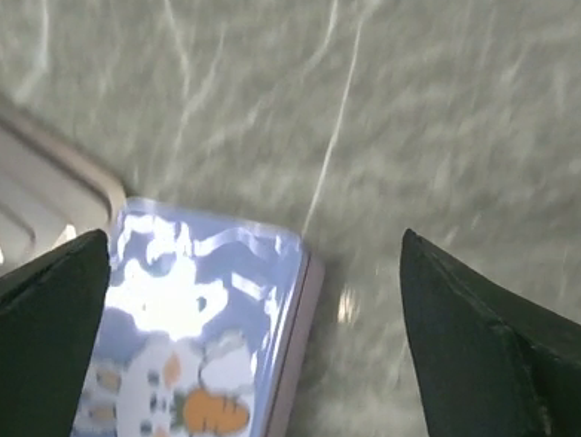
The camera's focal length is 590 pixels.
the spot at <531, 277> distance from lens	0.31 m
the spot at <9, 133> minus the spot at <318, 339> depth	0.10 m
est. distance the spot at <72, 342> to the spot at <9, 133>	0.37 m
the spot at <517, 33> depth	0.35 m
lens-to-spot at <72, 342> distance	0.12 m
